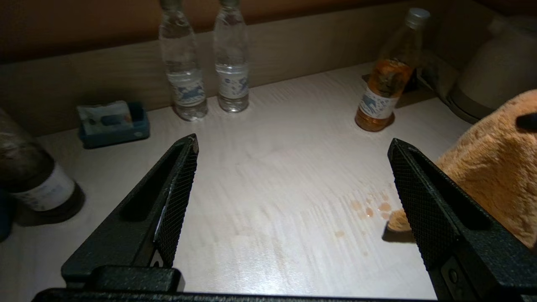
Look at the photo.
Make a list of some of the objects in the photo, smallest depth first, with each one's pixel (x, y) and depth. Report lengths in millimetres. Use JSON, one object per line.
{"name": "orange towel", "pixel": [494, 161], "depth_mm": 268}
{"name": "dark brown bottle", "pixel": [44, 194], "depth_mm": 373}
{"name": "clear plastic water bottle", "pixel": [178, 43], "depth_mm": 455}
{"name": "bottle with orange liquid", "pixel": [397, 62], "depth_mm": 458}
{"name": "clear plastic water bottle", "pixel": [230, 45], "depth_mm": 482}
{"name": "electric kettle", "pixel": [504, 67], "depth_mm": 509}

